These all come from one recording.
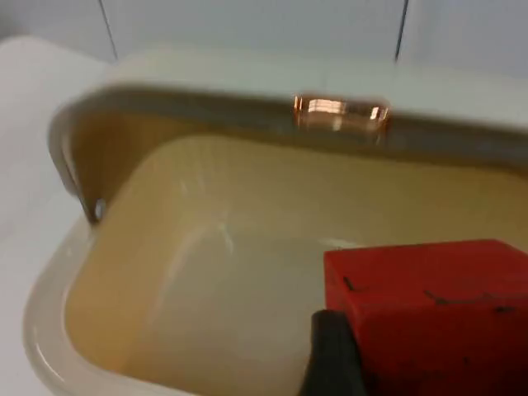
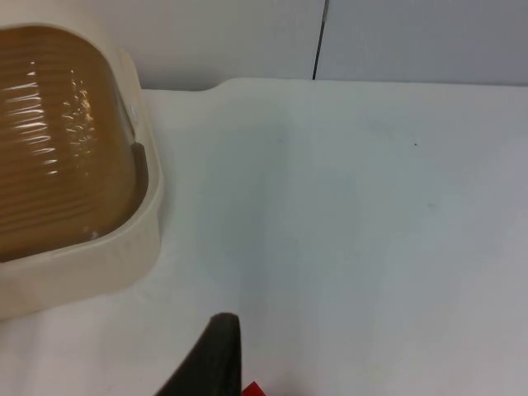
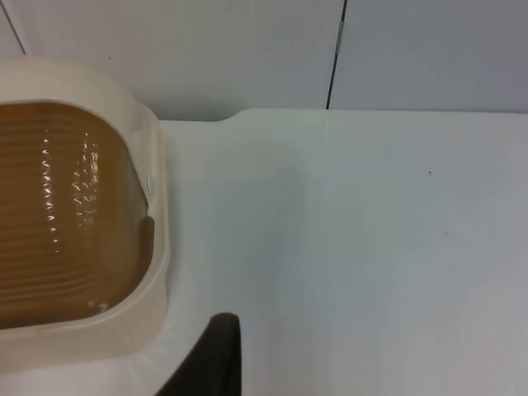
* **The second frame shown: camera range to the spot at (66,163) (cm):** 40
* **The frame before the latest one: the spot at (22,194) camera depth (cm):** 39
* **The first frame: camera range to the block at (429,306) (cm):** 10
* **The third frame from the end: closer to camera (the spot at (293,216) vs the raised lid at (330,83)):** raised lid at (330,83)
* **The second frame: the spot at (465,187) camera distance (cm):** 62
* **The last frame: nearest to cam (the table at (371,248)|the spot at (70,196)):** spot at (70,196)
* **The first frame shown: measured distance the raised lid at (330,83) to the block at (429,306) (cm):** 18
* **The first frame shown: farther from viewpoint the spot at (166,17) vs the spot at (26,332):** spot at (166,17)
